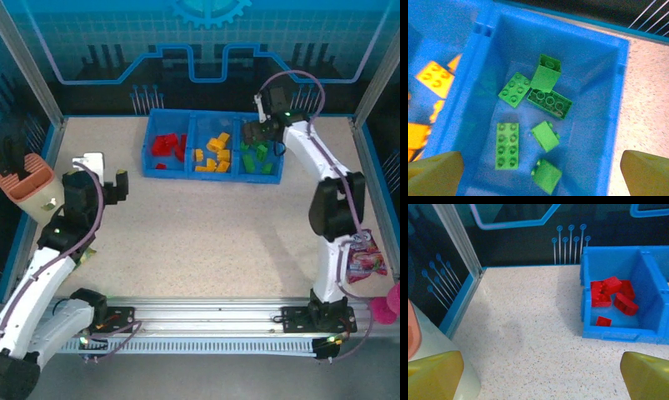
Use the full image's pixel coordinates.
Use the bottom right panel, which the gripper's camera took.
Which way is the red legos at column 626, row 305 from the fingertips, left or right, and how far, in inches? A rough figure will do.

right by 8 inches

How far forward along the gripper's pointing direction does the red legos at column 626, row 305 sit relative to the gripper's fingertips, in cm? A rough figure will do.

approx. 28 centimeters

